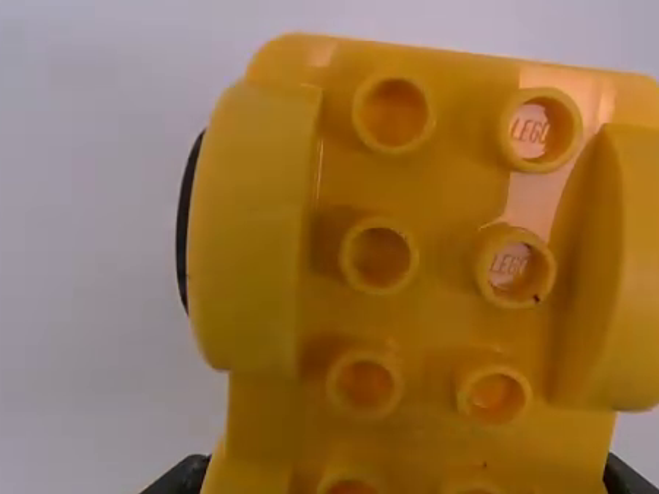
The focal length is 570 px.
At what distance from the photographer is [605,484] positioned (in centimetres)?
7.5

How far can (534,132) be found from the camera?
0.214 feet

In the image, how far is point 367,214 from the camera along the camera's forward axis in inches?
2.65

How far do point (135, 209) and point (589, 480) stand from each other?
130 millimetres

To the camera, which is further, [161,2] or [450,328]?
[161,2]

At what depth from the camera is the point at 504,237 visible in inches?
2.54

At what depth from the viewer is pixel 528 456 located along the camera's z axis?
0.07 metres

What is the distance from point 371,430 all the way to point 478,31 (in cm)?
11.5

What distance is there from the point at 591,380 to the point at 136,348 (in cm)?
13.4

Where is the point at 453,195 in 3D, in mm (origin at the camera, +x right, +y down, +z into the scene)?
(15, -6, 67)

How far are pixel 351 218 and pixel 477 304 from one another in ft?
0.06

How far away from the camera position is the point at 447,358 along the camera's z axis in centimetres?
7.0

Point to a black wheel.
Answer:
(183,228)

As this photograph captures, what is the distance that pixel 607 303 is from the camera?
61 millimetres

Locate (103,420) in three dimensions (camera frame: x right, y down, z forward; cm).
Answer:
(-6.6, 5.1, 17.0)

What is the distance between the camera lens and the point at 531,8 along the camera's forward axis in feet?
0.48

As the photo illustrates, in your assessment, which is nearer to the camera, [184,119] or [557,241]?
[557,241]

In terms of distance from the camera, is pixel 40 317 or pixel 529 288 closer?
pixel 529 288
